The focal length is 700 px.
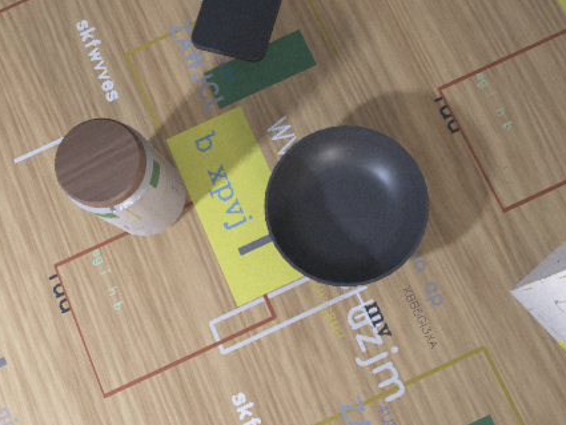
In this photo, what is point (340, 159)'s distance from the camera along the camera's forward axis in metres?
0.648

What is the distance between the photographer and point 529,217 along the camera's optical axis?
63.2 centimetres

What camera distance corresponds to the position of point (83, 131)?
546 mm

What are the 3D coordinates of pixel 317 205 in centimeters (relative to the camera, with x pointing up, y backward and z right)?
(0.6, -65.0, 3.2)

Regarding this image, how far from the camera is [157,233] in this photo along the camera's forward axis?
664 mm

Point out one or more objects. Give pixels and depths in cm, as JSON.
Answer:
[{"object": "jar", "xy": [119, 176], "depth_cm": 53.6}, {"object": "bowl", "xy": [346, 205], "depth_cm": 64.7}]

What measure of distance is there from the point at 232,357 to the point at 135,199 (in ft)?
0.584

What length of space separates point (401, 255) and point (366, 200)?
6.6 cm

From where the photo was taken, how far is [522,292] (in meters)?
0.586

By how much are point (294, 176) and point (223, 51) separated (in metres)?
0.147

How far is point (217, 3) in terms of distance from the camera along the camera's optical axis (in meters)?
0.694

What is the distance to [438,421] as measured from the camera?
60.7 cm

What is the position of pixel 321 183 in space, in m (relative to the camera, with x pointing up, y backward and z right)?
(0.027, -0.653, 0.036)

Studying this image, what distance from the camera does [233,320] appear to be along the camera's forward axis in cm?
64.2
